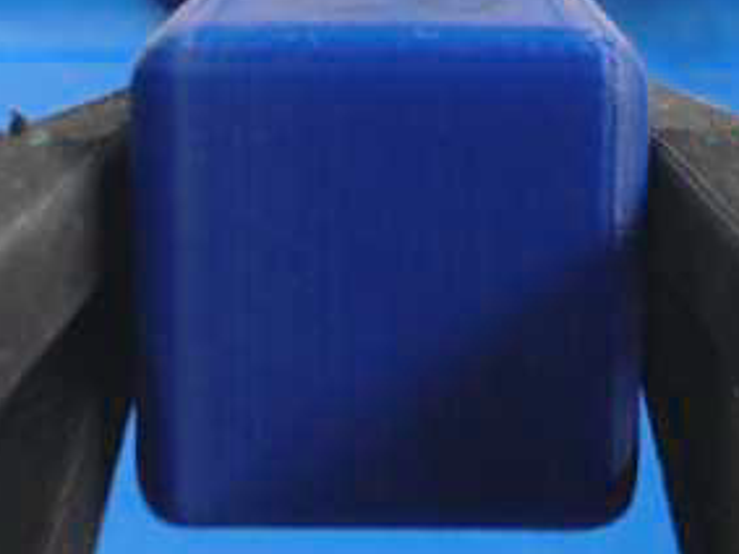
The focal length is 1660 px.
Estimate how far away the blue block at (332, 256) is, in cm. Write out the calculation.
Physical size: about 4.1 cm
Edges: (134, 256), (628, 256)
Size in the image = 628 - 134 = 494 px
Distance = focal length * physical size / size in the image = 1660 * 4.1 / 494 = 13.8 cm
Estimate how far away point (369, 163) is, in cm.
13.5
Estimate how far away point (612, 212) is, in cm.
13.6
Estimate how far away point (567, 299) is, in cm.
13.6
